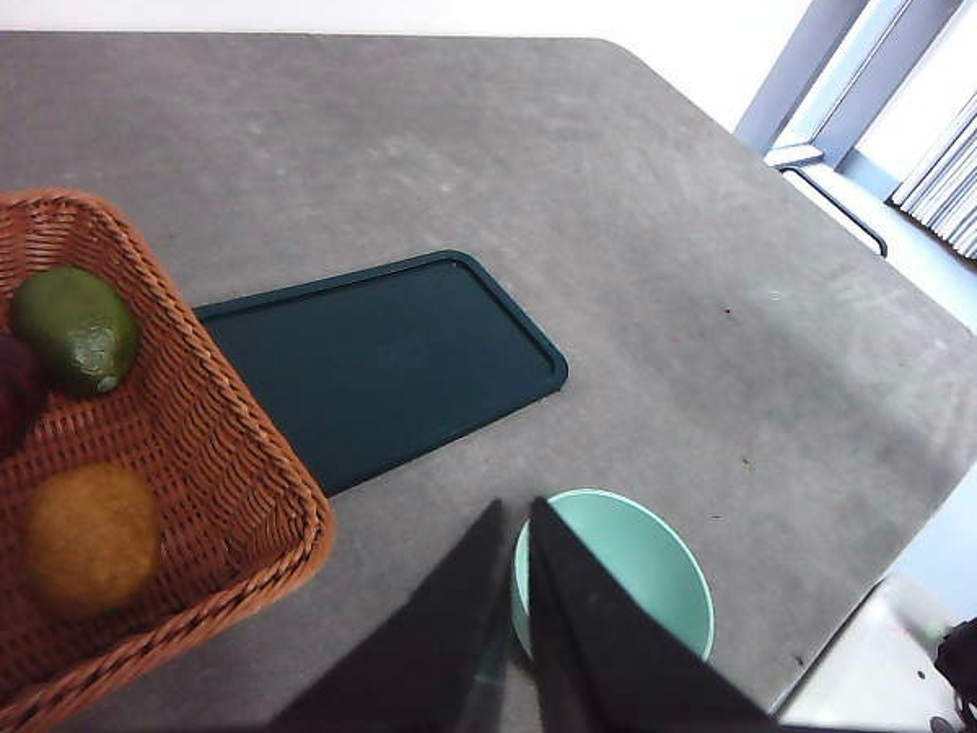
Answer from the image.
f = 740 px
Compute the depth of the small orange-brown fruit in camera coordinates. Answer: 12.7 in
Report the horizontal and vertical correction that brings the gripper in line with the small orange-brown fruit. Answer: left by 7.4 in, down by 4.7 in
